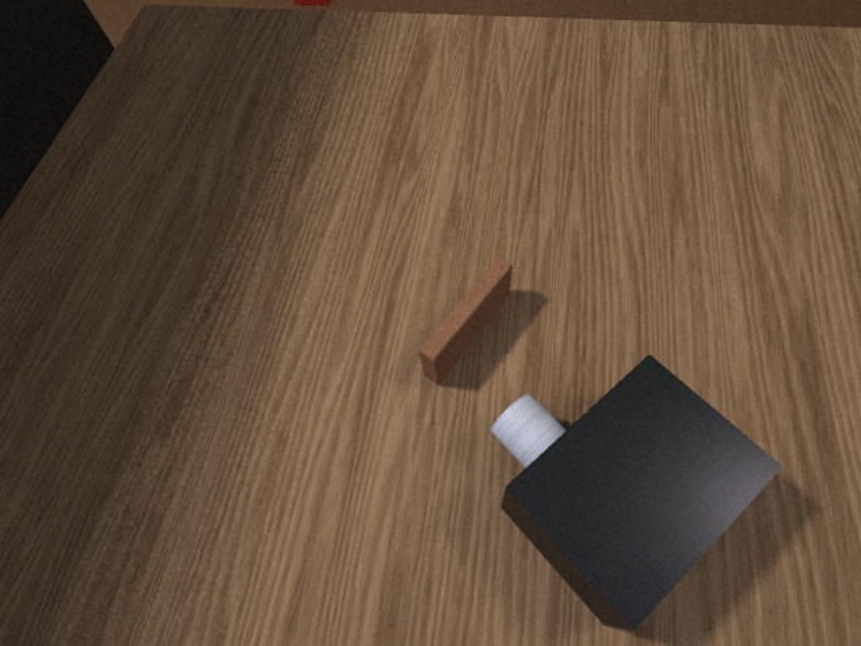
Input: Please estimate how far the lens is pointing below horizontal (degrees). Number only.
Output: 62
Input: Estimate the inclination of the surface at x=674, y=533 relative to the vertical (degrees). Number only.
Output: 90
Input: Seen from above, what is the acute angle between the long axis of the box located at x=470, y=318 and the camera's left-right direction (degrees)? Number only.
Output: 52
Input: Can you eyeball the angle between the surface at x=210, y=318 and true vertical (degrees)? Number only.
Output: 90
